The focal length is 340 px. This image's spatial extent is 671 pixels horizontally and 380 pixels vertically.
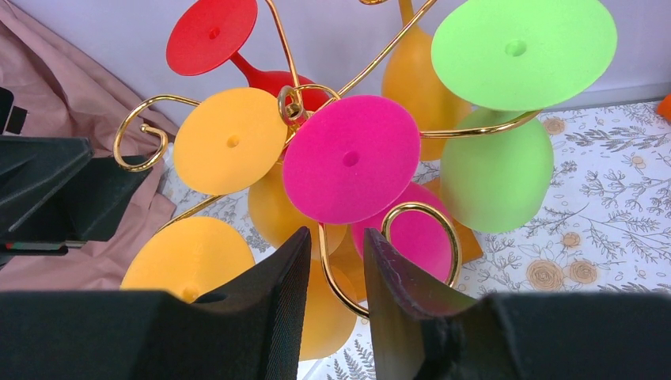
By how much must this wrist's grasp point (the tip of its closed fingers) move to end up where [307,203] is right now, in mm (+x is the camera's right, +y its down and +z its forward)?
(-15, -13, 21)

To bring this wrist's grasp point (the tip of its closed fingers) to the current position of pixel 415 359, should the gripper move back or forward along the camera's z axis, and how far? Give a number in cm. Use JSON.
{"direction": "back", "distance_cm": 9.6}

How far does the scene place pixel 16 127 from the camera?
0.291 metres

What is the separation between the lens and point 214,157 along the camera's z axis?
203 millimetres

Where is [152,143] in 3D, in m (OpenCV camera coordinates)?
(-0.369, -0.100, 0.673)

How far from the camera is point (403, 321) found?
61 mm

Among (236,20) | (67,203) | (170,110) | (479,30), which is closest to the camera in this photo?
(479,30)

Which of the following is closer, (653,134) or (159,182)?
(653,134)

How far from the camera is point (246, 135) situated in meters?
0.203

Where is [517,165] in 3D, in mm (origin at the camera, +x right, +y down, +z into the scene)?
(114, -18, 217)

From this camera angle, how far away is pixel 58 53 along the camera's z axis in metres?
0.470

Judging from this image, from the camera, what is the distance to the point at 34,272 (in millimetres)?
563

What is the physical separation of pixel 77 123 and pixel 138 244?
0.237 meters

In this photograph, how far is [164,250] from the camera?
0.170 meters

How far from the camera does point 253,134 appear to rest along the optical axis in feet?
0.661

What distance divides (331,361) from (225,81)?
1.466 ft

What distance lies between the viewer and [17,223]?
199 millimetres

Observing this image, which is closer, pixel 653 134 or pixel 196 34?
pixel 196 34

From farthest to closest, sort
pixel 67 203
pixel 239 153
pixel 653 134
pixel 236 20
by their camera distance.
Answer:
1. pixel 653 134
2. pixel 67 203
3. pixel 236 20
4. pixel 239 153

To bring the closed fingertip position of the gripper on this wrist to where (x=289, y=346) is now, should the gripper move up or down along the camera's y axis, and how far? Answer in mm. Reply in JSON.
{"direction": "down", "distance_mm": 23}

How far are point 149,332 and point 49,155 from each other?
227mm

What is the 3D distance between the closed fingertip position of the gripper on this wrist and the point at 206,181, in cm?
9.3

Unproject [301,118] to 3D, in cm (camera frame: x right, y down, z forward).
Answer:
(-2.2, -4.4, 20.0)

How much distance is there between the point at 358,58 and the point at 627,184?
1.249ft

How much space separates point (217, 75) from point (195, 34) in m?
0.321

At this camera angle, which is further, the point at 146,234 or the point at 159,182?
the point at 159,182

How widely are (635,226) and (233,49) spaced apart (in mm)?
476
